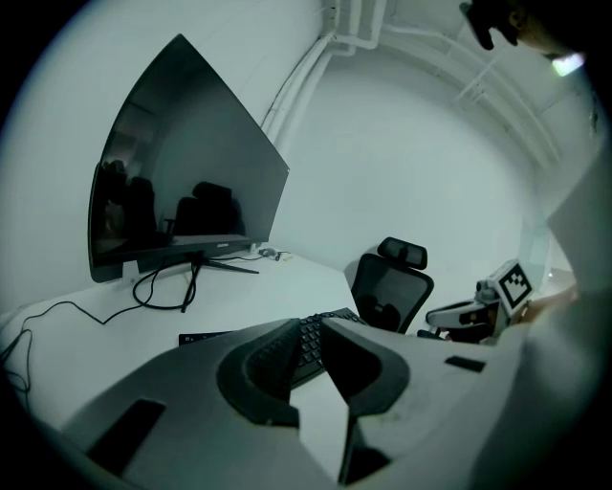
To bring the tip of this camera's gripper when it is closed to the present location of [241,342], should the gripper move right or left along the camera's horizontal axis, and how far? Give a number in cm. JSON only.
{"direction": "left", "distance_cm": 4.2}

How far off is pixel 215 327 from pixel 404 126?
173.4cm

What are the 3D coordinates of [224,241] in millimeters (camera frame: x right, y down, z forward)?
(-241, -11, 383)

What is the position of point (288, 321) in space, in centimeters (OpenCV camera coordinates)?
(-1.4, 5.5, 9.7)

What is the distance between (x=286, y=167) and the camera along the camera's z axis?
0.588m

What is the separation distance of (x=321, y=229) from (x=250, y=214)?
2.200 ft

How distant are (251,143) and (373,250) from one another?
1.040 m

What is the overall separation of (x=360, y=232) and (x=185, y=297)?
1.066 metres

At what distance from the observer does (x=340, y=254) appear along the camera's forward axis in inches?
42.73

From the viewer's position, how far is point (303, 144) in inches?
39.36

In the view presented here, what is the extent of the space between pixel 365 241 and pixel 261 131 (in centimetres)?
96.8

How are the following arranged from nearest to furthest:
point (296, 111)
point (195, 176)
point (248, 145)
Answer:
point (195, 176) < point (248, 145) < point (296, 111)

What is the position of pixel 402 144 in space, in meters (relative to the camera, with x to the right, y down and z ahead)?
(0.797, -0.848, 0.938)

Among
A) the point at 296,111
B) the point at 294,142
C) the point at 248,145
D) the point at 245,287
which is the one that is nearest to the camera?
the point at 248,145

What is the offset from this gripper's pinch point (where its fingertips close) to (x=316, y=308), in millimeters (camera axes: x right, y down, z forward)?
(22, 148, 326)

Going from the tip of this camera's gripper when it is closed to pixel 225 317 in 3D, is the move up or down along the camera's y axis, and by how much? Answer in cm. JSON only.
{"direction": "down", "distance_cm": 10.1}

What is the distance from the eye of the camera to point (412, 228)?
3.314ft

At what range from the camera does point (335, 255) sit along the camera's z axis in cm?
108.8

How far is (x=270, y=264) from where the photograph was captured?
69.1 cm

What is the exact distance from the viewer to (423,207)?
38.66 inches

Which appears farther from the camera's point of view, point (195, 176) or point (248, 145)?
point (248, 145)

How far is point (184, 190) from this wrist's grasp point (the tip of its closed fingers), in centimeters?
30.6

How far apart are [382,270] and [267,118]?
1191 mm

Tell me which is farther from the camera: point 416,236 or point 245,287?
point 416,236

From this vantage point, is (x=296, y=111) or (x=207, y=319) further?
(x=296, y=111)

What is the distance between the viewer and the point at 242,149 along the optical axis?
314 mm

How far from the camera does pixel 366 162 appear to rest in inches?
38.68
